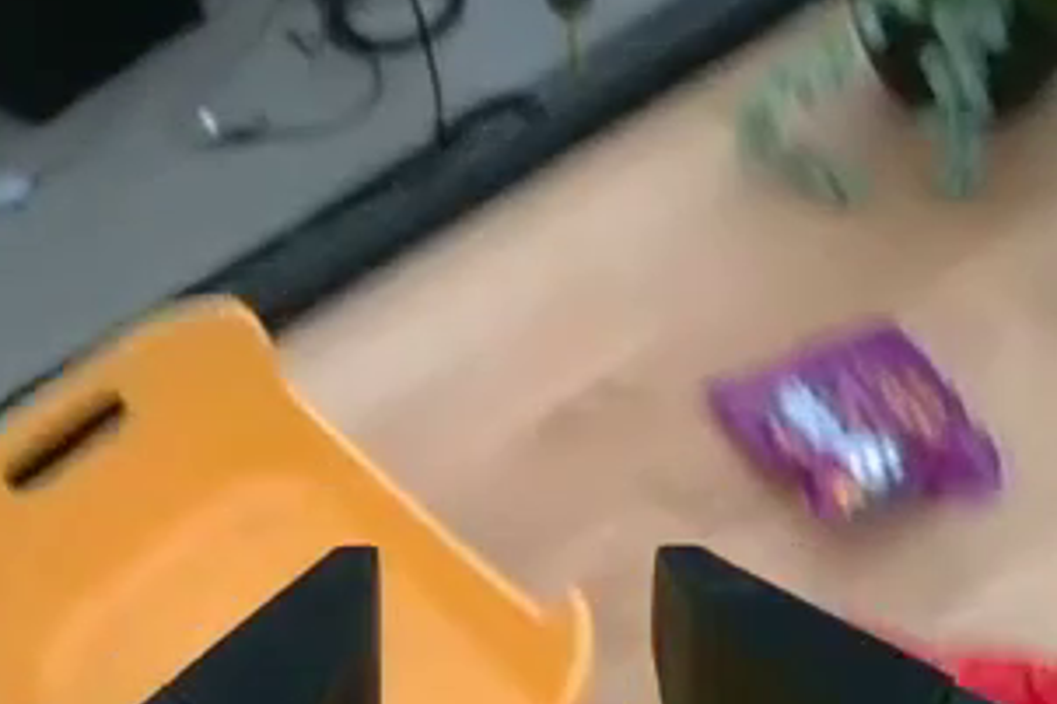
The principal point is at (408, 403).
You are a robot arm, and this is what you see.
### position of the purple packet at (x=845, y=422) wrt camera, x right, y down, z forward, units m?
(0.133, 0.005, 0.344)

